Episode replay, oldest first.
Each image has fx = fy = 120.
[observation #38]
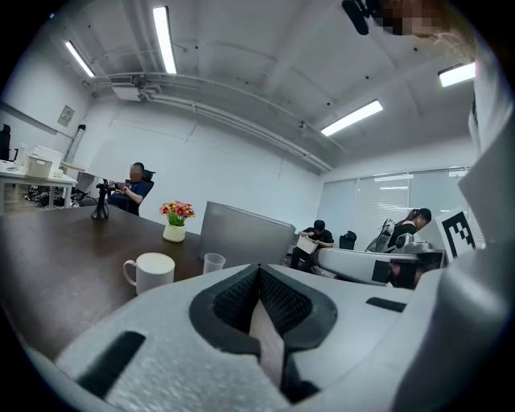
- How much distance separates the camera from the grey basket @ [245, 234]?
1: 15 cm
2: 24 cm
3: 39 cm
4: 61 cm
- 3
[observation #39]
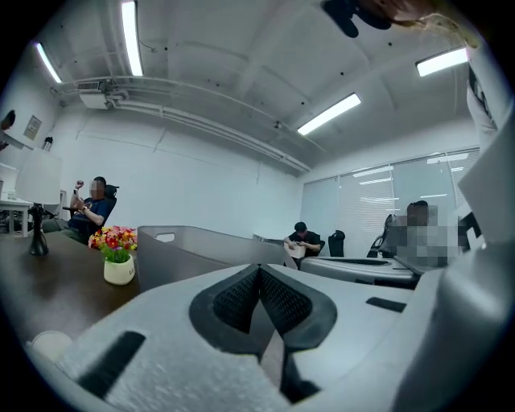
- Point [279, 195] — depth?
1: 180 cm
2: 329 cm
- 2
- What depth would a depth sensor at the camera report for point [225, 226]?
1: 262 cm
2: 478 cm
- 1
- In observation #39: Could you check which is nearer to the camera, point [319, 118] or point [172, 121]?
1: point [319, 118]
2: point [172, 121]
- 1
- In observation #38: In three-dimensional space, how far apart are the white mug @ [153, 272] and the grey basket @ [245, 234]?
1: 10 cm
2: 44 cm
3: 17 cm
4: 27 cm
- 4
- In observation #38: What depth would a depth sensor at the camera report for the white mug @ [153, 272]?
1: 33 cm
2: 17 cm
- 2
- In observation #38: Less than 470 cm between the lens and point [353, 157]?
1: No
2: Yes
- 2
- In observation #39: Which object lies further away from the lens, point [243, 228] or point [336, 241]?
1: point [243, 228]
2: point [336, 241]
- 1
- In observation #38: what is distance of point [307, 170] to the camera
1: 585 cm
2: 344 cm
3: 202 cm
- 2
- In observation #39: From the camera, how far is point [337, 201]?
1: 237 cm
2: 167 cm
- 1
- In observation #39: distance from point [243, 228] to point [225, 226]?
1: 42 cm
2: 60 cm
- 1
